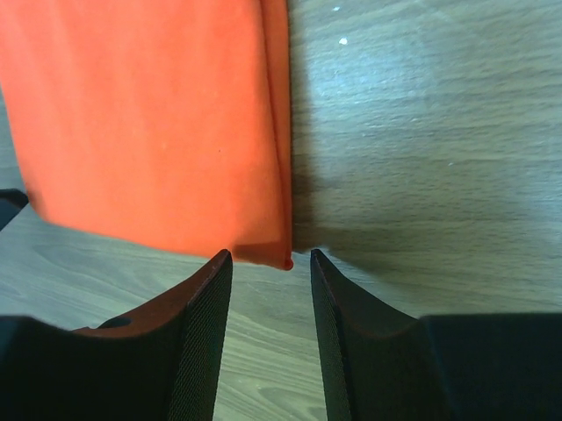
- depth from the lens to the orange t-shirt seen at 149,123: 16.8 centimeters
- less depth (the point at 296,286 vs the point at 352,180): The point at 352,180
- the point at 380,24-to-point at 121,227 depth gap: 9.0 centimeters
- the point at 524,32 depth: 9.8 centimeters
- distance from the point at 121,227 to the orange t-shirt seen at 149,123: 7.3 centimeters
